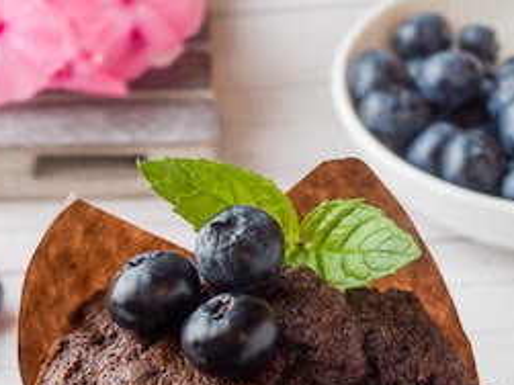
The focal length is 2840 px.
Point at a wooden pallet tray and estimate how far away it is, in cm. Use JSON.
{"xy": [9, 138], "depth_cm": 65.4}
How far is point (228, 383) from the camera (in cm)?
47.8
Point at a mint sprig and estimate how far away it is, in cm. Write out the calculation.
Position in the image: (306, 240)
Edge pixels: (140, 164), (412, 261)
Span in the image = sqrt((412 - 140)**2 + (261 - 164)**2) = 289 px
Real span ~ 5.0 cm
Depth = focal length * real span / span in the image = 2840 * 5.0 / 289 = 49.1 cm
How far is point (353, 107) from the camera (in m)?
0.656
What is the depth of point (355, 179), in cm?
51.4
